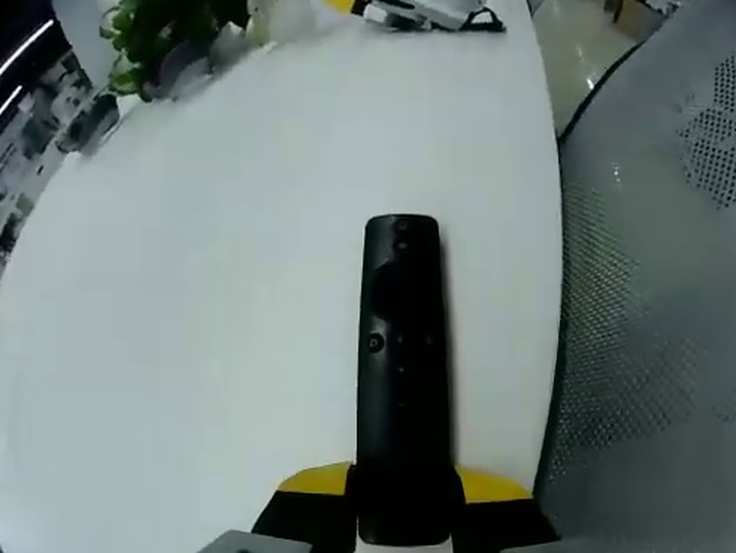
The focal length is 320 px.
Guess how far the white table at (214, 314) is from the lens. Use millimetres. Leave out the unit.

165

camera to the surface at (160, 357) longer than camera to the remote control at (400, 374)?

Yep.

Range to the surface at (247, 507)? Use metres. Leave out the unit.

0.113

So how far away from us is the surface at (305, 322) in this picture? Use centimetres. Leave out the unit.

15.2

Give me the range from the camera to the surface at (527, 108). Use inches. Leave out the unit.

8.1

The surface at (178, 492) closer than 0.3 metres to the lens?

Yep.

